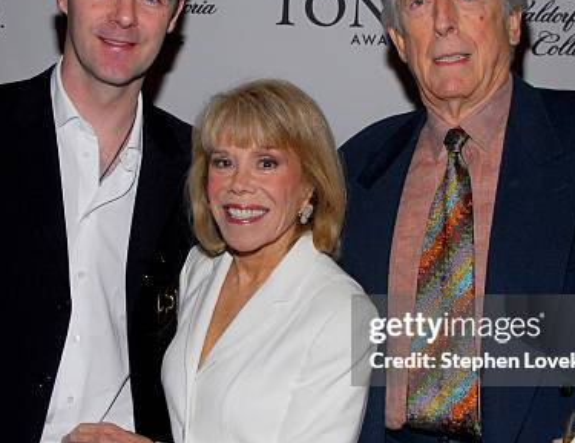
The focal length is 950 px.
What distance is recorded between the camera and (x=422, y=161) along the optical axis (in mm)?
2531

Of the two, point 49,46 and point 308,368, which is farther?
point 49,46

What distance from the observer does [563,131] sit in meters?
2.33

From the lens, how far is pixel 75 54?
8.43ft

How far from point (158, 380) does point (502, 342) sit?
0.92 m

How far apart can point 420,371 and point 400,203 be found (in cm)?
44

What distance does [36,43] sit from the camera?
3.70 meters

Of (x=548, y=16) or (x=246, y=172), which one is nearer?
(x=246, y=172)

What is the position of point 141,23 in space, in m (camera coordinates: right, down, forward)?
(-0.39, -0.53, 2.54)

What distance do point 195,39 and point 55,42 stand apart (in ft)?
1.82

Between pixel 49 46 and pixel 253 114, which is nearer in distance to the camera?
pixel 253 114

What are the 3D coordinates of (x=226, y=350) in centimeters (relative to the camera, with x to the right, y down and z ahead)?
(-14, 30, 223)

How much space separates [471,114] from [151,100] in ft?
5.30

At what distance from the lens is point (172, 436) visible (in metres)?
2.48

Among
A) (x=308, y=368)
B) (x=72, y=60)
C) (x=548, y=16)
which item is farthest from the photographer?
(x=548, y=16)

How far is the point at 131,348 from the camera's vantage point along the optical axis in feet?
8.21

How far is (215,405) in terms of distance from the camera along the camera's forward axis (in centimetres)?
219

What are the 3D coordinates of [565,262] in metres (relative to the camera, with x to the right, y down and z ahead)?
(0.63, 0.09, 2.19)

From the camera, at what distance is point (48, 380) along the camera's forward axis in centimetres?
239

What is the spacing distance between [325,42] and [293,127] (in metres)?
1.40

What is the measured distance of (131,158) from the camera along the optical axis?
8.59 feet

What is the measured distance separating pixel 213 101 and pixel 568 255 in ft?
3.08

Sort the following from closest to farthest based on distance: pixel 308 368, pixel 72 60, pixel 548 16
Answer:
pixel 308 368 → pixel 72 60 → pixel 548 16
